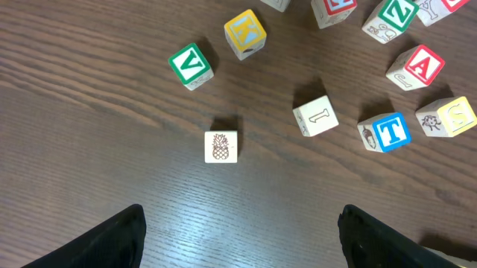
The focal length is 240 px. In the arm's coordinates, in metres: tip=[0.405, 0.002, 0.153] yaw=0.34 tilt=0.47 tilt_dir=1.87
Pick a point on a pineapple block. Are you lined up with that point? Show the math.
Pineapple block: pixel (220, 148)
Spot straight below the gripper: (236, 168)
Gap right in the picture ≈ -0.014 m
Gap up in the picture ≈ 0.022 m
Picture right, in the arm's axes = (cos(yaw), sin(yaw)) = (cos(0.34), sin(0.34)) = (0.943, 0.333)
Picture up, in the arm's axes = (-sin(yaw), cos(yaw)) = (-0.333, 0.943)
Move = gap right · picture right + gap up · picture up = -0.014 · (0.943, 0.333) + 0.022 · (-0.333, 0.943) = (-0.021, 0.016) m
Goal = tip + move = (0.405, 0.002) + (-0.021, 0.016) = (0.384, 0.018) m
Length of the move = √((-0.021)² + 0.016²) = 0.026 m
Lined up (within 0.02 m)? 0.026 ≥ 0.02, so no
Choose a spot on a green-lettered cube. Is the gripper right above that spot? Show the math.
Green-lettered cube: pixel (189, 64)
Spot straight below the gripper: (236, 168)
Gap right in the picture ≈ -0.044 m
Gap up in the picture ≈ 0.100 m
Picture right, in the arm's axes = (cos(yaw), sin(yaw)) = (cos(0.34), sin(0.34)) = (0.943, 0.333)
Picture up, in the arm's axes = (-sin(yaw), cos(yaw)) = (-0.333, 0.943)
Move = gap right · picture right + gap up · picture up = -0.044 · (0.943, 0.333) + 0.100 · (-0.333, 0.943) = (-0.075, 0.080) m
Goal = tip + move = (0.405, 0.002) + (-0.075, 0.080) = (0.330, 0.082) m
Length of the move = √((-0.075)² + 0.080²) = 0.110 m
Lined up (within 0.02 m)? 0.110 ≥ 0.02, so no
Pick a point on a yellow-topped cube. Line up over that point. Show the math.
Yellow-topped cube: pixel (246, 34)
Spot straight below the gripper: (236, 168)
Gap right in the picture ≈ 0.008 m
Gap up in the picture ≈ 0.128 m
Picture right, in the arm's axes = (cos(yaw), sin(yaw)) = (cos(0.34), sin(0.34)) = (0.943, 0.333)
Picture up, in the arm's axes = (-sin(yaw), cos(yaw)) = (-0.333, 0.943)
Move = gap right · picture right + gap up · picture up = 0.008 · (0.943, 0.333) + 0.128 · (-0.333, 0.943) = (-0.035, 0.123) m
Goal = tip + move = (0.405, 0.002) + (-0.035, 0.123) = (0.370, 0.125) m
Length of the move = √((-0.035)² + 0.123²) = 0.128 m
Lined up already (within 0.02 m)? 0.128 ≥ 0.02, so no
